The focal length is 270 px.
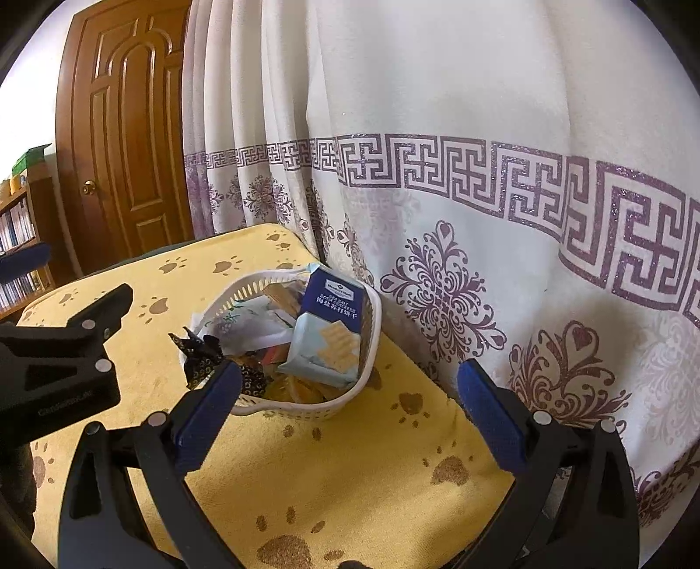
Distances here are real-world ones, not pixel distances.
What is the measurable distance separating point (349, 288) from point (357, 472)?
167 millimetres

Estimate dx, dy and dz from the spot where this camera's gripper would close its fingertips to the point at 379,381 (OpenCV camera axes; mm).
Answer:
(29, 54, 115)

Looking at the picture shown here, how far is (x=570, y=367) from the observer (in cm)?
9.2

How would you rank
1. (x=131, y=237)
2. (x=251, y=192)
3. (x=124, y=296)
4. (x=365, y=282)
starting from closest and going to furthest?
(x=124, y=296), (x=365, y=282), (x=251, y=192), (x=131, y=237)

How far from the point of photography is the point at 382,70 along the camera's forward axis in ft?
0.57

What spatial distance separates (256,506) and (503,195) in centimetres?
28.3

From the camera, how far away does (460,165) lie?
0.17 metres

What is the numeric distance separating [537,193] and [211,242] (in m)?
0.59

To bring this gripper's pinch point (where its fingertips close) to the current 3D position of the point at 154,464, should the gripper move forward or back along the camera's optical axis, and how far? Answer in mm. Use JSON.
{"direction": "back", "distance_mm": 84}

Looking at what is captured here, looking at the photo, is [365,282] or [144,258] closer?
[365,282]

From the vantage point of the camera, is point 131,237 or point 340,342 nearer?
point 340,342

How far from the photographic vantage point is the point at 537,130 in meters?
0.10

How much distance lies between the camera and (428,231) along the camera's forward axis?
8.87 inches

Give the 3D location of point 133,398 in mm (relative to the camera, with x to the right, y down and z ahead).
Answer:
(-242, 126, 212)

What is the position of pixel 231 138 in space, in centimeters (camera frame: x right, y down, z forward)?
(-34.7, -44.4, 66.4)

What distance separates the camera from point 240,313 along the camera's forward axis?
214 mm

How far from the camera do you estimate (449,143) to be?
0.550 feet

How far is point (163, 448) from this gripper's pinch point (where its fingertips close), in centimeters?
9.4

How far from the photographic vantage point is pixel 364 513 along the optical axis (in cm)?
14.2

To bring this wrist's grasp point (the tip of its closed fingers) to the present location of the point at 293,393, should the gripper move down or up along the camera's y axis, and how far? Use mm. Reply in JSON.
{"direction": "down", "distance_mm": 39}

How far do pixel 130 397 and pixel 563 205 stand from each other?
41.7 centimetres

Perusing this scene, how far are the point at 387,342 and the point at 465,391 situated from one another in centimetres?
18.4

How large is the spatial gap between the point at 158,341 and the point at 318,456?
26.2cm

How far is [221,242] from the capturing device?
1.795 feet

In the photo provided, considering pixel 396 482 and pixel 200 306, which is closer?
pixel 396 482

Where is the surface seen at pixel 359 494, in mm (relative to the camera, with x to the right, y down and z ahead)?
(9, 155, 156)

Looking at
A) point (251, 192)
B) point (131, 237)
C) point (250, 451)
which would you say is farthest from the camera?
point (131, 237)
